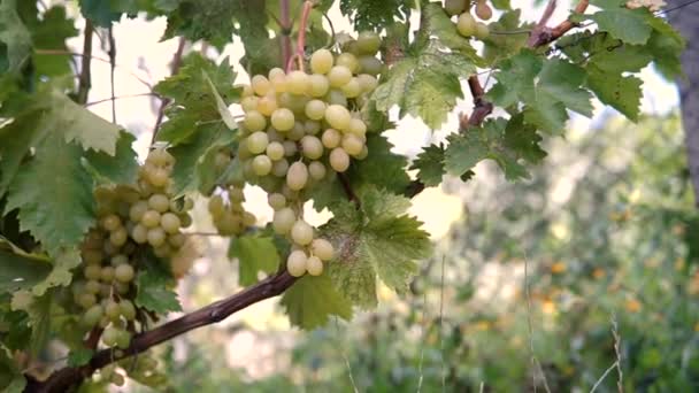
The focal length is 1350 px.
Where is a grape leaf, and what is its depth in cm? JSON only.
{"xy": [374, 246], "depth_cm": 112.0}
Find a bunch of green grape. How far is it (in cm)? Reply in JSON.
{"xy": [307, 136], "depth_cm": 111.1}
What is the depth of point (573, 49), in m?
1.198
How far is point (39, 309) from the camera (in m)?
1.247
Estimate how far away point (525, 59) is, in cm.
112.9
